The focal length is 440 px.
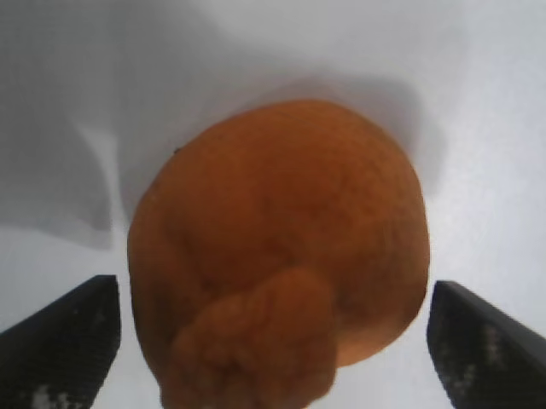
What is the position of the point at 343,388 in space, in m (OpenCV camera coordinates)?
(0.026, 0.074, 0.169)

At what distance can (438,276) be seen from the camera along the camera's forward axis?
0.499ft

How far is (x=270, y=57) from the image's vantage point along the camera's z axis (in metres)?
0.13

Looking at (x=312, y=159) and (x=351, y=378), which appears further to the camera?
(x=351, y=378)

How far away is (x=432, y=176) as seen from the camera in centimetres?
14.0

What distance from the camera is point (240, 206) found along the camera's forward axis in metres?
0.10

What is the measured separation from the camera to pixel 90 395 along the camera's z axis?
0.344ft

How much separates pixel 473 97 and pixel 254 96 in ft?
0.21

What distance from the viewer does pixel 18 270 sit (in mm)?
153

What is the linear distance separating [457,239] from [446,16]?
0.07 meters

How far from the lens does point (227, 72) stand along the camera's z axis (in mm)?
130

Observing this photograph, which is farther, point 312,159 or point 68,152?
point 68,152

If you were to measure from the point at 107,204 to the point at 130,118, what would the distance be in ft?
0.10

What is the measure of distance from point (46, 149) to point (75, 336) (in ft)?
0.23

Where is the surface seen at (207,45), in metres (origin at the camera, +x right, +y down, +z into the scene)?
(-0.020, -0.043, 0.127)

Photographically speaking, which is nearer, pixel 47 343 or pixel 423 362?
pixel 47 343

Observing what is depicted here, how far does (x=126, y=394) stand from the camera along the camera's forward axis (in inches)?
6.73
